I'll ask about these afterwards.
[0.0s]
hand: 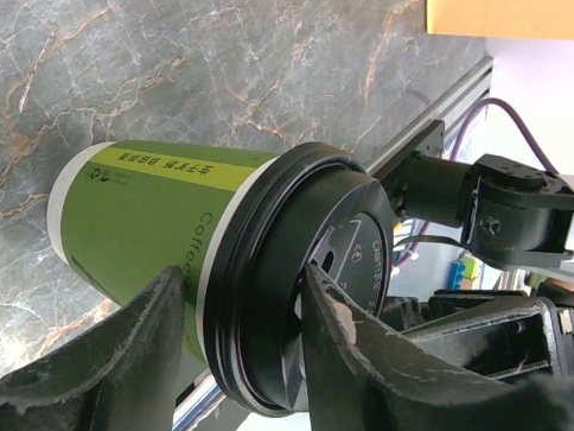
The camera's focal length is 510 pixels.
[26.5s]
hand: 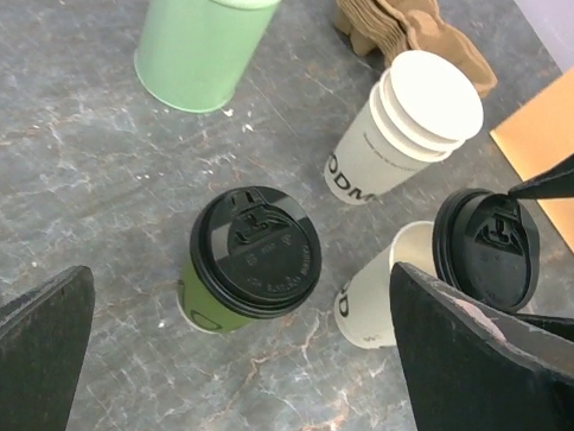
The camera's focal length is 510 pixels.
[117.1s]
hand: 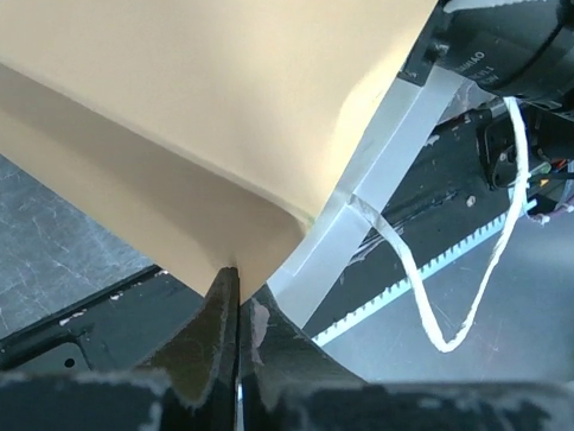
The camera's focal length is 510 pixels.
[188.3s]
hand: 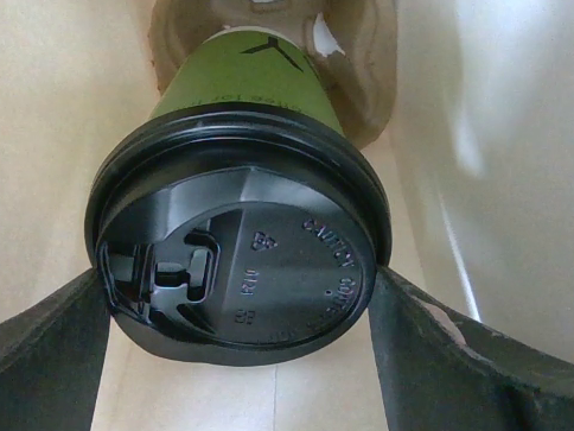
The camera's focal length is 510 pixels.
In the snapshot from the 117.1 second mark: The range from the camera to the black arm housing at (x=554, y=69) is sixteen centimetres.
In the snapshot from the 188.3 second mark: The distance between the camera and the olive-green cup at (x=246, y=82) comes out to fourteen centimetres.
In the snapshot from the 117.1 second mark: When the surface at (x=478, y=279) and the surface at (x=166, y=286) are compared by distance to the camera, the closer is the surface at (x=166, y=286).
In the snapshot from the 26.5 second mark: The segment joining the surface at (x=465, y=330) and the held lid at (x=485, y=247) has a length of twenty-six centimetres.
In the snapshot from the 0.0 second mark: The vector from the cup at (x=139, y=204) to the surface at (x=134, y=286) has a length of three centimetres.
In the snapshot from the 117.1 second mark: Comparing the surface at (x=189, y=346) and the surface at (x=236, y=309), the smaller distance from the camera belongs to the surface at (x=189, y=346).
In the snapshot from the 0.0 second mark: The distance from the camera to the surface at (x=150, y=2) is twenty-two centimetres.
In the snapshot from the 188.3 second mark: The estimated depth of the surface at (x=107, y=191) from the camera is thirteen centimetres.
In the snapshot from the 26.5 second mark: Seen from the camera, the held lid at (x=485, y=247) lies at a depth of thirty-four centimetres.
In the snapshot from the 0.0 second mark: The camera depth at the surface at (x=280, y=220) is fourteen centimetres.
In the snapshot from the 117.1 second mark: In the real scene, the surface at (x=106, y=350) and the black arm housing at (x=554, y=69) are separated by thirty centimetres, point to point.
